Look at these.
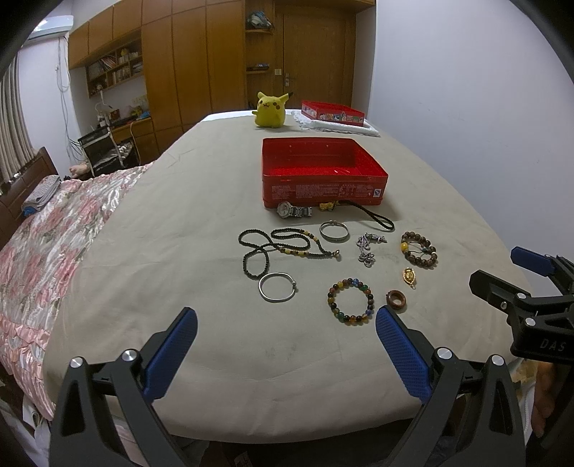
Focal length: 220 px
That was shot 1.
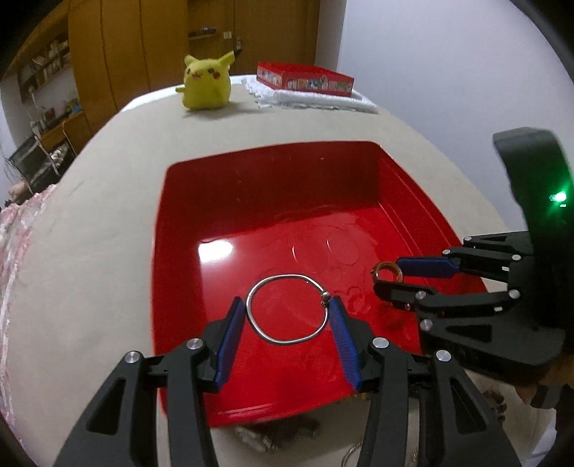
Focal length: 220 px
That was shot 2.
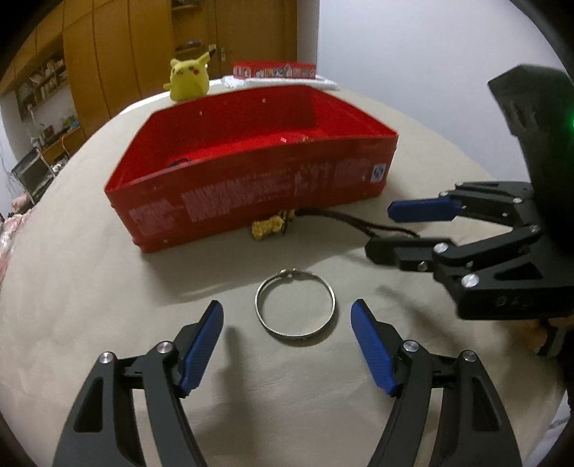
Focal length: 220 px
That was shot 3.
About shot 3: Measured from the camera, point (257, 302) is 5.3 in away.
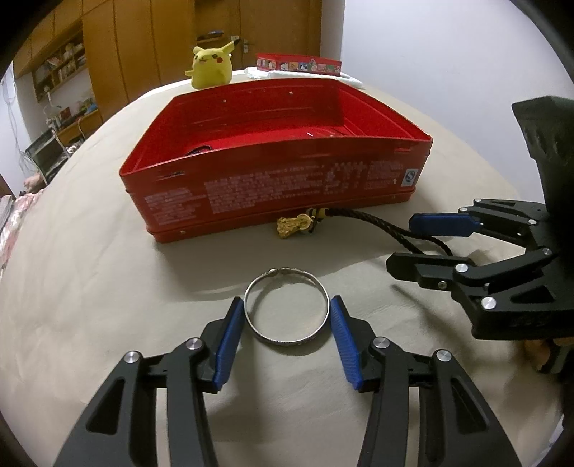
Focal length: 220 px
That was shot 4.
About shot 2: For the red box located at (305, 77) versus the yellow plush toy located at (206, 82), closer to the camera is the yellow plush toy.
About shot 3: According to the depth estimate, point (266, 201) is 6.5 in from the camera.
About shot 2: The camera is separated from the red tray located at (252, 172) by 9.2 in.
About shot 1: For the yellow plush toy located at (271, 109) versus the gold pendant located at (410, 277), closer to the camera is the gold pendant.
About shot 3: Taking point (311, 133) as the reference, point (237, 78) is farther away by 12.9 in.
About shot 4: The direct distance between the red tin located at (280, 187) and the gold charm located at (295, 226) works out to 1.2 in.
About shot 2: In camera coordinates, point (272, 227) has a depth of 9.4 in.
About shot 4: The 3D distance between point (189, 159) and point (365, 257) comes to 5.2 in.
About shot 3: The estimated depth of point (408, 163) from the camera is 10.1 in.
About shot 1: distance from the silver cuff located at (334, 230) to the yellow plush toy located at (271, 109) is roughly 26.1 in
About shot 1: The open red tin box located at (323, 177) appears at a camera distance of 14.9 in.
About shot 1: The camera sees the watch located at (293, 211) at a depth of 15.1 in.
